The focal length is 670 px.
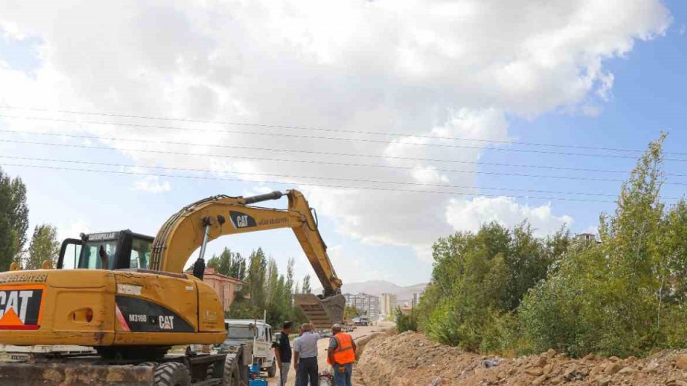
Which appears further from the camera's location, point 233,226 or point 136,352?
point 233,226

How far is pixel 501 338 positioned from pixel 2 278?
47.9 ft

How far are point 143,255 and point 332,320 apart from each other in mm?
6417

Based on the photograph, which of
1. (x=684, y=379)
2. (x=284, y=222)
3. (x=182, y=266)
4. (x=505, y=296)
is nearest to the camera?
(x=684, y=379)

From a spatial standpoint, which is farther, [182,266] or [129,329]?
[182,266]

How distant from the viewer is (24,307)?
31.9 ft

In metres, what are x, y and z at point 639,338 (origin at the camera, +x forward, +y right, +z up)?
(14.34, 6.53, -3.22)

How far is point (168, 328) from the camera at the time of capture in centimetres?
1070

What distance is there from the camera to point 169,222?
1302cm

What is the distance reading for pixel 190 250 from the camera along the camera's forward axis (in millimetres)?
13366

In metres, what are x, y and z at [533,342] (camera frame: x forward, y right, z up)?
(16.26, 4.73, -3.71)

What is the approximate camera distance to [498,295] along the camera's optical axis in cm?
2647

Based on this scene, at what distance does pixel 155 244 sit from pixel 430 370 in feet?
35.9

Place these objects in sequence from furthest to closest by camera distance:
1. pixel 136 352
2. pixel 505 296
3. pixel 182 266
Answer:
pixel 505 296 → pixel 182 266 → pixel 136 352

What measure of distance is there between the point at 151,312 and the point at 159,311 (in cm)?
16

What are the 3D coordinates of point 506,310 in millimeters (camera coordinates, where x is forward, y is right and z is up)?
(26088, 6466, -4688)

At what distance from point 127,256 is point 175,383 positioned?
128 inches

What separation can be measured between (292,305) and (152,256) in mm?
61097

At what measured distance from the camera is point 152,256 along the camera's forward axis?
12.6m

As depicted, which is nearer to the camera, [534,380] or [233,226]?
[534,380]

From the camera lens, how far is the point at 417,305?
4370cm

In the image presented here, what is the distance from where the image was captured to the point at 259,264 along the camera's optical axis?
73462 mm

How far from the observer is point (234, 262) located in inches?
2975
